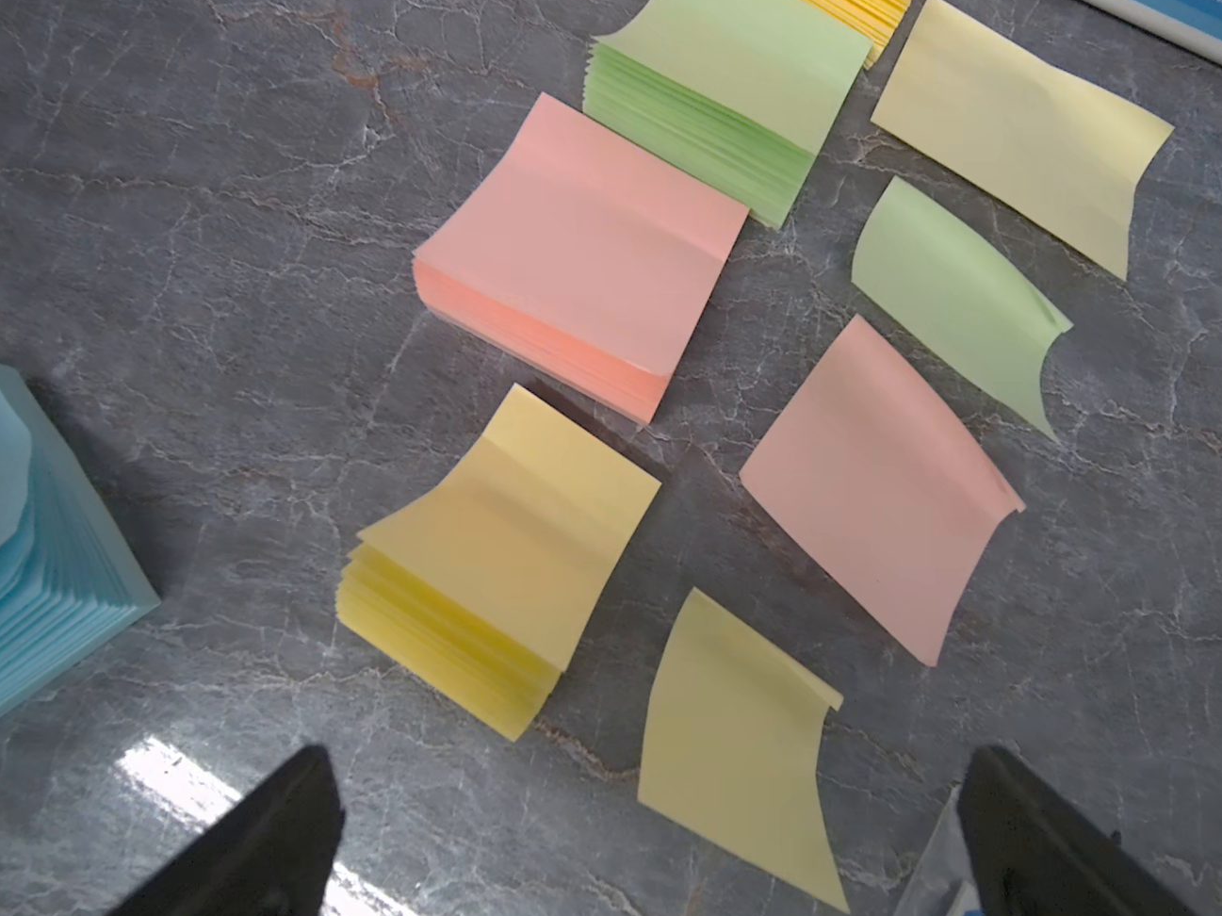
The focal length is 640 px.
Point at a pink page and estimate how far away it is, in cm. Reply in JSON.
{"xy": [872, 475], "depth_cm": 19.9}
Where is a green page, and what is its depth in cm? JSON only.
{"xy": [929, 270], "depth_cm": 22.1}
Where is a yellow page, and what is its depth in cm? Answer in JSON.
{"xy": [741, 707], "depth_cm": 18.5}
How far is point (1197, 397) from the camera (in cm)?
23.0
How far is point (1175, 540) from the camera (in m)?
0.216
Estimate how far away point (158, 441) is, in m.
0.188
